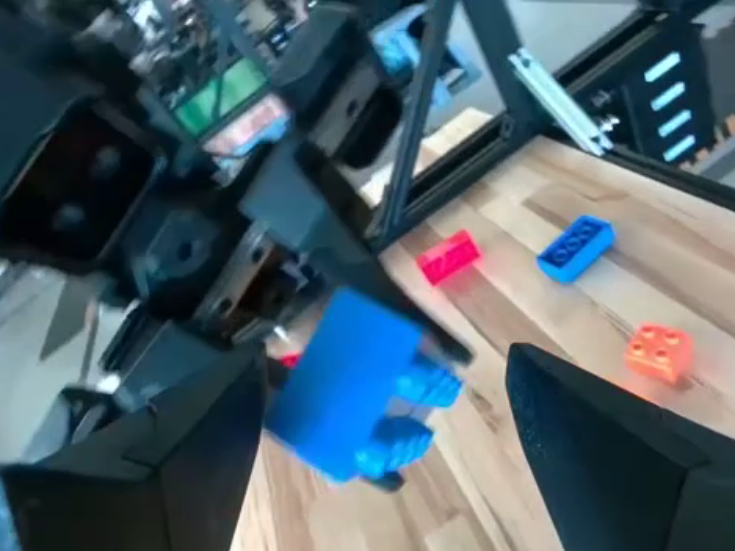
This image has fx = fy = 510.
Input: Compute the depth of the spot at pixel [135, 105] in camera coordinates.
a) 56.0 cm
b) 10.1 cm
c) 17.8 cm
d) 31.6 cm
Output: c
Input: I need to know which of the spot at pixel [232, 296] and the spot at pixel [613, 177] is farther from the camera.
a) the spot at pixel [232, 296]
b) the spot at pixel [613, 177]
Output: b
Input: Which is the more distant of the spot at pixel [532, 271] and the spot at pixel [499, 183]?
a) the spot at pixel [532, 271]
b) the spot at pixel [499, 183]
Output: b
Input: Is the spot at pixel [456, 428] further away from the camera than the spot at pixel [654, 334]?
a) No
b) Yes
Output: b
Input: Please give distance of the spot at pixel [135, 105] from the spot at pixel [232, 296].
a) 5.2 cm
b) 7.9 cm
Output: b
